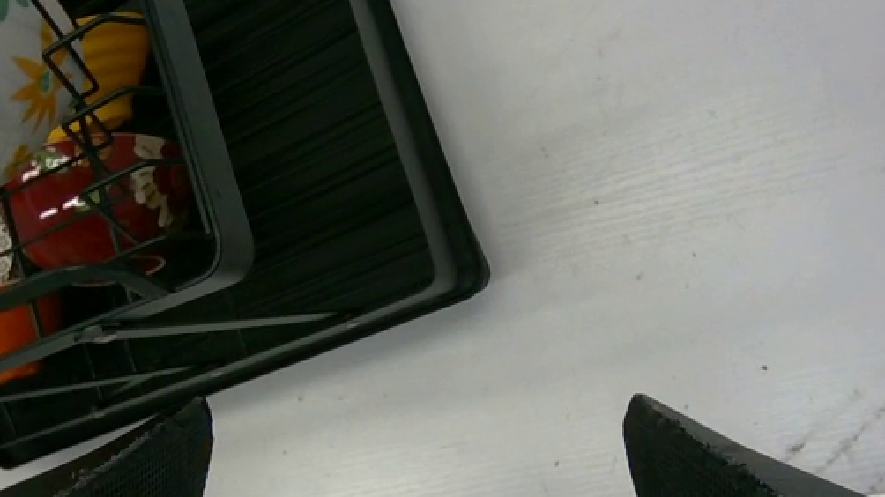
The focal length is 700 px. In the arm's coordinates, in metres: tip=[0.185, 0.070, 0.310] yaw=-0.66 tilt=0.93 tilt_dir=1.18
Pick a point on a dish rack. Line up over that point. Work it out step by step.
Dish rack: at (327, 235)
Where the gripper would land: (585, 347)
Error right in the picture ≈ -0.161 m
Error up in the picture ≈ 0.072 m
Picture right, in the arm's axes = (cos(yaw), sin(yaw)) = (cos(-0.66), sin(-0.66)) = (0.790, -0.613)
Picture up, in the arm's axes = (-sin(yaw), cos(yaw)) = (0.613, 0.790)
Move = error right × picture right + error up × picture up = -0.161 × (0.790, -0.613) + 0.072 × (0.613, 0.790) = (-0.083, 0.156) m
New position = tip + move = (0.185, 0.070) + (-0.083, 0.156) = (0.102, 0.226) m
Length of the move = √((-0.083)² + 0.156²) = 0.177 m
Lined up before the move (within 0.02 m)? 0.177 ≥ 0.02, so no
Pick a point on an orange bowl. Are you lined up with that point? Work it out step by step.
Orange bowl: at (0, 332)
Where the gripper would land: (585, 347)
Error right in the picture ≈ -0.342 m
Error up in the picture ≈ 0.010 m
Picture right, in the arm's axes = (cos(yaw), sin(yaw)) = (cos(-0.66), sin(-0.66)) = (0.790, -0.613)
Picture up, in the arm's axes = (-sin(yaw), cos(yaw)) = (0.613, 0.790)
Move = error right × picture right + error up × picture up = -0.342 × (0.790, -0.613) + 0.010 × (0.613, 0.790) = (-0.264, 0.218) m
New position = tip + move = (0.185, 0.070) + (-0.264, 0.218) = (-0.079, 0.288) m
Length of the move = √((-0.264)² + 0.218²) = 0.342 m
Lined up (within 0.02 m)? 0.342 ≥ 0.02, so no
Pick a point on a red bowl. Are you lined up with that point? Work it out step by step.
Red bowl: at (60, 229)
Where the gripper would land: (585, 347)
Error right in the picture ≈ -0.265 m
Error up in the picture ≈ 0.068 m
Picture right, in the arm's axes = (cos(yaw), sin(yaw)) = (cos(-0.66), sin(-0.66)) = (0.790, -0.613)
Picture up, in the arm's axes = (-sin(yaw), cos(yaw)) = (0.613, 0.790)
Move = error right × picture right + error up × picture up = -0.265 × (0.790, -0.613) + 0.068 × (0.613, 0.790) = (-0.168, 0.216) m
New position = tip + move = (0.185, 0.070) + (-0.168, 0.216) = (0.017, 0.286) m
Length of the move = √((-0.168)² + 0.216²) = 0.274 m
Lined up (within 0.02 m)? 0.274 ≥ 0.02, so no
